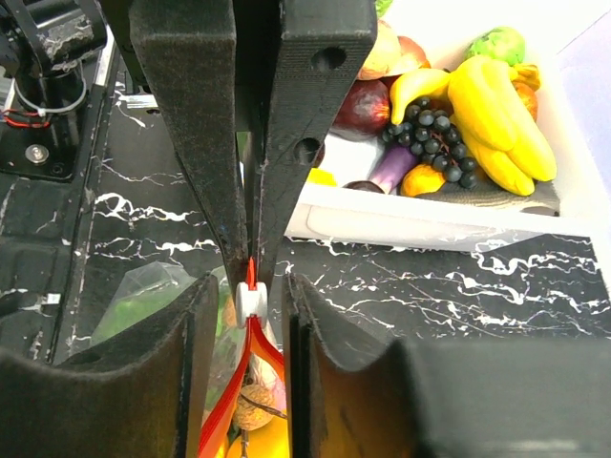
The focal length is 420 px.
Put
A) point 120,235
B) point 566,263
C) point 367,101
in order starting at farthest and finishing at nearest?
point 566,263, point 367,101, point 120,235

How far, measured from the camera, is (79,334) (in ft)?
1.13

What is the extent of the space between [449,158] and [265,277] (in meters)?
0.40

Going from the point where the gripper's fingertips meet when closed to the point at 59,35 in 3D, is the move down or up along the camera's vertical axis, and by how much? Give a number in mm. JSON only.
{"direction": "up", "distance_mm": 169}

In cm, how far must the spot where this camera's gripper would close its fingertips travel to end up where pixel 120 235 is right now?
29.0

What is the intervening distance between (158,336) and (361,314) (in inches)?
15.36

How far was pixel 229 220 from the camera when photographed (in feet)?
0.44

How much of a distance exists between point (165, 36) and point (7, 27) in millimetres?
306

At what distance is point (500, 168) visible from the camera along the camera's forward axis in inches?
18.32

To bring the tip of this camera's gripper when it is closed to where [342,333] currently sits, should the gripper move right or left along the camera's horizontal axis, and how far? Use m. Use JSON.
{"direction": "right", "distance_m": 0.028}

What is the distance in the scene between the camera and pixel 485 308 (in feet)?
1.75

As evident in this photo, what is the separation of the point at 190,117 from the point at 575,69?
2.835 ft

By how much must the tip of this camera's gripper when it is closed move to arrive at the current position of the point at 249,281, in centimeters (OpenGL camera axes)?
(0.0, 0.0, -0.4)

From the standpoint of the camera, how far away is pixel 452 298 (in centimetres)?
51.8

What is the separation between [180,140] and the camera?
11.0cm

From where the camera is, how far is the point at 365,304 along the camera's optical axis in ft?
1.53

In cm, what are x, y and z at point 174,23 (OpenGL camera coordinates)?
(-2.7, 4.2, -8.2)

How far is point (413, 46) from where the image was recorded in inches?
20.86

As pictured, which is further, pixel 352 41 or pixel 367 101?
pixel 367 101

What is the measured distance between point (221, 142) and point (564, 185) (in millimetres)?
485

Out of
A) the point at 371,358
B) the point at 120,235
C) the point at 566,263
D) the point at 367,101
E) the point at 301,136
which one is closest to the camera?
the point at 371,358

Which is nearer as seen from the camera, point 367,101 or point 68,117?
point 68,117

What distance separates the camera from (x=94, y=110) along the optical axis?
0.42 metres

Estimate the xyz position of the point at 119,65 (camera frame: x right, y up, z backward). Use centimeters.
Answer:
(-21.4, 18.9, -46.0)

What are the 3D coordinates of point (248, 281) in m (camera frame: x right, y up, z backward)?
(-0.021, -0.020, -0.152)

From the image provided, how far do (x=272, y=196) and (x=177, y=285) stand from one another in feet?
0.96

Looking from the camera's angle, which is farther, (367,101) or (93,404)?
(367,101)
